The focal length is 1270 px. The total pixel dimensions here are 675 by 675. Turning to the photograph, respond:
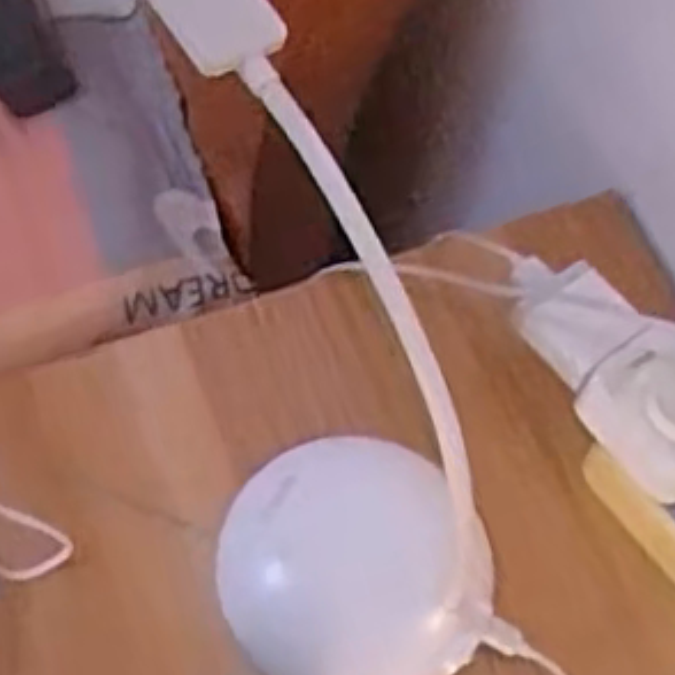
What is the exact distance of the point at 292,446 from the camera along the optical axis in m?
0.570

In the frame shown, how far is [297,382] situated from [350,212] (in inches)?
5.98

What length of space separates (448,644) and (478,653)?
0.018m

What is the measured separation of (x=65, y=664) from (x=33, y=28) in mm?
520

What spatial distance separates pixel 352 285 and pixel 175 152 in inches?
14.75

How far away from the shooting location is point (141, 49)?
910 millimetres

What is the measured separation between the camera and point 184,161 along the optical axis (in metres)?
0.928

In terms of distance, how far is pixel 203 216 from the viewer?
0.905 m

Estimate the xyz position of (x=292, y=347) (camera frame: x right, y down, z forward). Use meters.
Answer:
(-0.021, 0.005, 0.582)

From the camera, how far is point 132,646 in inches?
21.04

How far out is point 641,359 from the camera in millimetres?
547

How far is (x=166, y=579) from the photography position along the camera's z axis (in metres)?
0.548

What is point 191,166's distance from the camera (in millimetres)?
931

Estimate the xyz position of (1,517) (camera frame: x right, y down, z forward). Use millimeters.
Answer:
(-140, 75, 526)

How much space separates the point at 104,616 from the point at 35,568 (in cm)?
3.6

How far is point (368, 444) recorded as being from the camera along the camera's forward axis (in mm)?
561

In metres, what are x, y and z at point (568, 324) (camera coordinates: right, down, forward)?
(0.100, -0.006, 0.557)

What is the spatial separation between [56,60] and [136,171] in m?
0.097
